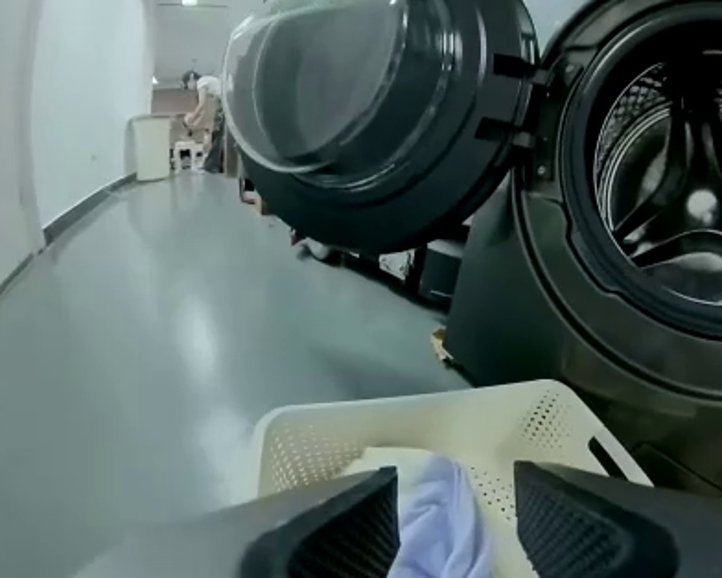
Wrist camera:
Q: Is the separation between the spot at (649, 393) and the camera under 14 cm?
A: No.
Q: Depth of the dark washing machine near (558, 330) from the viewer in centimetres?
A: 30.1 cm.
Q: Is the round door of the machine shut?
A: No, it's wide open.
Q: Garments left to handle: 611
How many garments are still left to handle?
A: 611 garments
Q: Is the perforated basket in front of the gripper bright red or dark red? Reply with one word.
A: Cream
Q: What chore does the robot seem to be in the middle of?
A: Loading or unloading laundry
